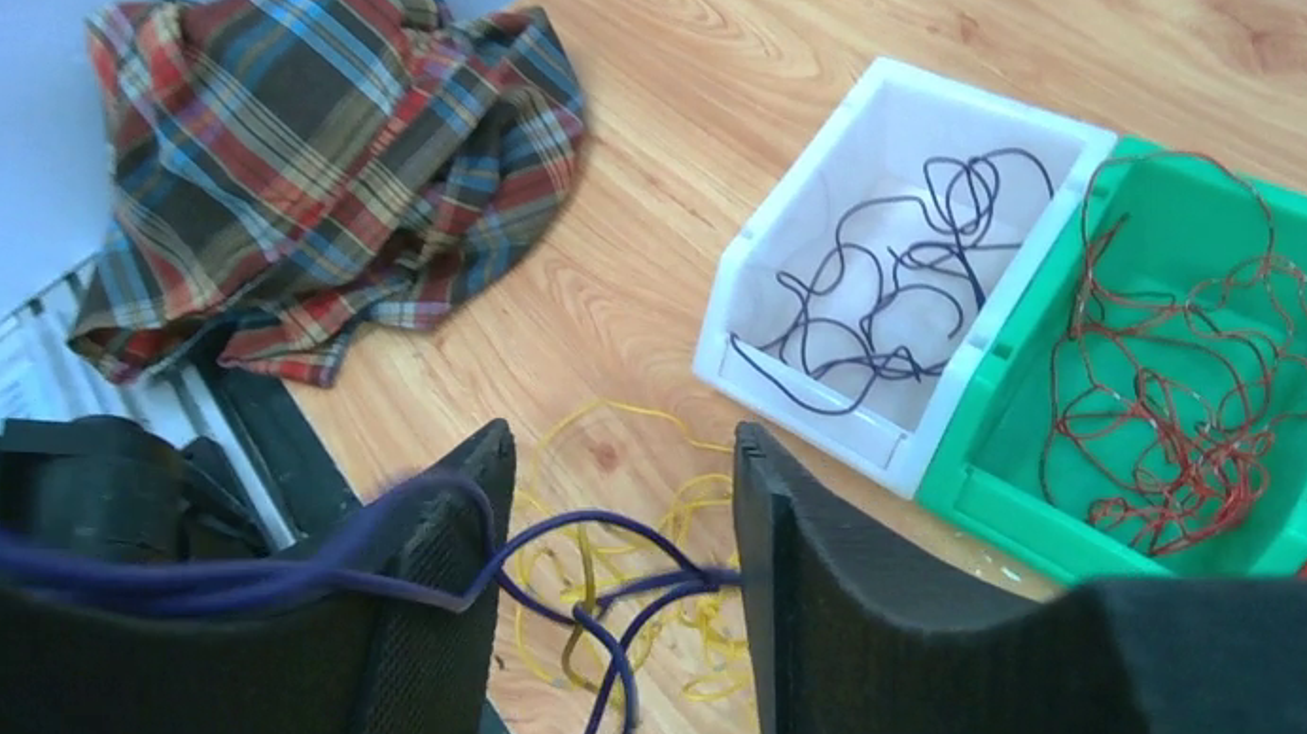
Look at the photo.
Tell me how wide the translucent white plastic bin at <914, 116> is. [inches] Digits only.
4.6

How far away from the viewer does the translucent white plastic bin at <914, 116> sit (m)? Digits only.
0.403

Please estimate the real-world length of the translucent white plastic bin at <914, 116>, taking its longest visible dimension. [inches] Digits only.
7.2

